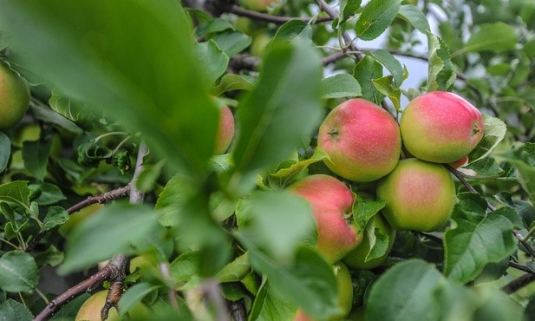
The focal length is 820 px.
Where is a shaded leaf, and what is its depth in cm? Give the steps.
Location: (477, 237)
Edge pixels: (452, 279), (502, 207)
Size in the image = √((502 - 452)² + (279 - 207)²) = 88 px
True size ≈ 6.7 cm
Distance from the camera = focal length · true size / size in the image = 820 · 6.7 / 88 = 62.4 cm
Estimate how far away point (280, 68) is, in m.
0.443
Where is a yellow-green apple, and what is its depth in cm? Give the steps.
Location: (329, 213)
Edge pixels: (315, 174), (344, 254)
Size in the image = √((344 - 315)² + (254 - 174)²) = 85 px
True size ≈ 7.1 cm
Distance from the camera = focal length · true size / size in the image = 820 · 7.1 / 85 = 68.5 cm
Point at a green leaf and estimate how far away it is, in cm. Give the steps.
Location: (277, 108)
Edge pixels: (236, 188), (309, 44)
Size in the image = √((309 - 236)² + (188 - 44)²) = 161 px
True size ≈ 8.7 cm
Distance from the camera = focal length · true size / size in the image = 820 · 8.7 / 161 = 44.3 cm
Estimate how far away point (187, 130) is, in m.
0.426
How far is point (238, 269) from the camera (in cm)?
65.3
